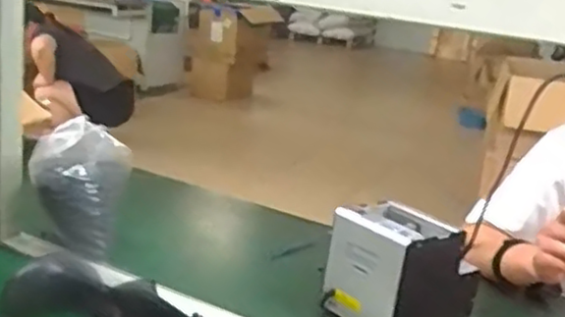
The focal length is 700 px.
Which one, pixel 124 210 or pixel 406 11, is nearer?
pixel 406 11

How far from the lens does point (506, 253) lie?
1065mm

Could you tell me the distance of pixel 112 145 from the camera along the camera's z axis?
1068 mm

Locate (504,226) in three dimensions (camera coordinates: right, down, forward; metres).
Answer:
(0.372, 0.114, 1.177)

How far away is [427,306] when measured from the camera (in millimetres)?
918

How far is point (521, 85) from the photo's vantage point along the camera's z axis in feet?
9.255

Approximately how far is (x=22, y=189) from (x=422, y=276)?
2.078ft

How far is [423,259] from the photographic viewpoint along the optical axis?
0.860 m

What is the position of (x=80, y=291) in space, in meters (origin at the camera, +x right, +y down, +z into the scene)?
(-0.267, 0.177, 0.921)

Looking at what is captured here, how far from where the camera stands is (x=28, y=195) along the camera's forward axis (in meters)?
1.114

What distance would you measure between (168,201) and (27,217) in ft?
0.987

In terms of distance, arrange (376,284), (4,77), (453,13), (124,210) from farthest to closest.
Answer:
1. (124,210)
2. (4,77)
3. (376,284)
4. (453,13)

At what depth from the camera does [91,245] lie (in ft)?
3.389

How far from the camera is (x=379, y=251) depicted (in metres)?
0.892

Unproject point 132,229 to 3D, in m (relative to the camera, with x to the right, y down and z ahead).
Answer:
(-0.254, 0.120, 1.181)

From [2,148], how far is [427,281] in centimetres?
64.0

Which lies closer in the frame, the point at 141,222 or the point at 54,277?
the point at 54,277

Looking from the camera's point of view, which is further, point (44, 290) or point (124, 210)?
point (124, 210)

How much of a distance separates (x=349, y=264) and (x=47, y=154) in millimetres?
462

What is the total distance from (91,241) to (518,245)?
637 millimetres

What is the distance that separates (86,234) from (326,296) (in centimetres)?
37.0

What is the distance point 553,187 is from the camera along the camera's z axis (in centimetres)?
110.9

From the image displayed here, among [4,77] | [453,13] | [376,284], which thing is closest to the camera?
[453,13]
